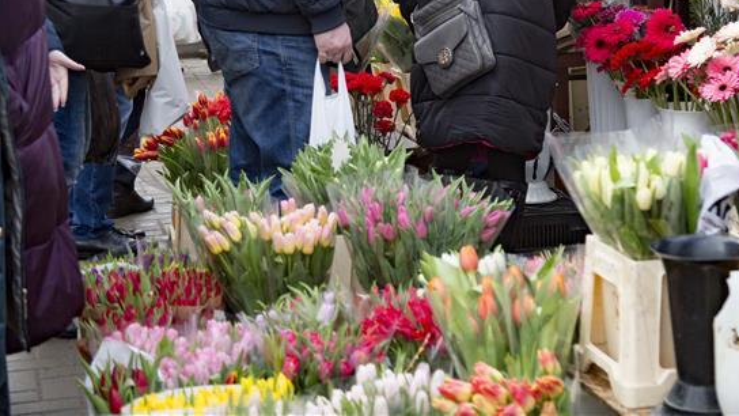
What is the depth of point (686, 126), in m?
5.141
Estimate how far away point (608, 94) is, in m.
5.969
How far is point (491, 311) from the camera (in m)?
2.957
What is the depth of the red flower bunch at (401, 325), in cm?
321.5
